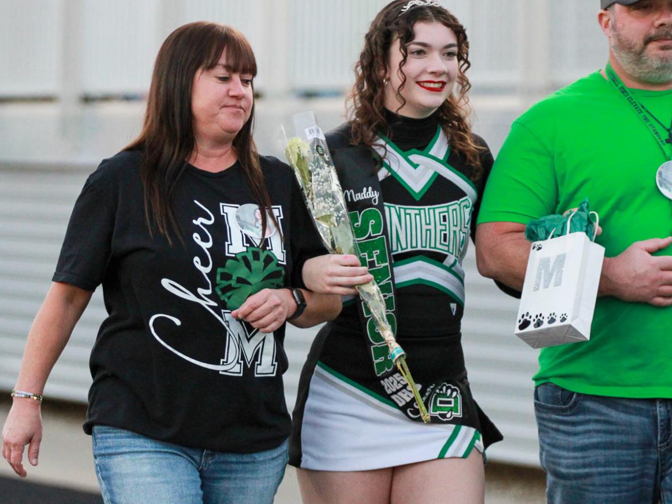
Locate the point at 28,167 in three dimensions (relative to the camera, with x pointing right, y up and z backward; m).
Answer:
(-2.74, 0.75, -26.75)

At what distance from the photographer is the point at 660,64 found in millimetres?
7975

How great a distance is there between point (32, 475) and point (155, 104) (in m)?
13.2

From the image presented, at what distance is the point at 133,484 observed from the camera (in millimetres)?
7707

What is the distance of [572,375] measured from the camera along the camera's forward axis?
808 cm

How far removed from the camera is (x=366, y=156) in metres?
8.46

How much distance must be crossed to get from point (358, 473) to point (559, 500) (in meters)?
0.61

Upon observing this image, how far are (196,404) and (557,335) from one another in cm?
97

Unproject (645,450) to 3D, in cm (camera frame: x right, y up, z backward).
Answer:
(82, -52, -790)

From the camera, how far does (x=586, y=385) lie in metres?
8.00

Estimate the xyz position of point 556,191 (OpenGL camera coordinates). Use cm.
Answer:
(60, 17, -821)

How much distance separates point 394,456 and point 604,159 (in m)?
1.06

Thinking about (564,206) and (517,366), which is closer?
(564,206)

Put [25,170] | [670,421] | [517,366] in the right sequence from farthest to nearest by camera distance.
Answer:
[25,170] → [517,366] → [670,421]

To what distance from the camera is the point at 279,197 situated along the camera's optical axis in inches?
329

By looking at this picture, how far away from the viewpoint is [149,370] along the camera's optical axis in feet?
25.8

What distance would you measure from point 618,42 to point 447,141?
0.74 m

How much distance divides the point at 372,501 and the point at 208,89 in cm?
128

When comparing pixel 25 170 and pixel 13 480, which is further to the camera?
pixel 25 170

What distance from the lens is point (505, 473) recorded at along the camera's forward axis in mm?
20417

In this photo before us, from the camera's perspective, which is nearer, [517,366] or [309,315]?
[309,315]

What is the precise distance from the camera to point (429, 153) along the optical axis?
8.54m

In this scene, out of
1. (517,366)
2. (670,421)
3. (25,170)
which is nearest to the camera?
(670,421)
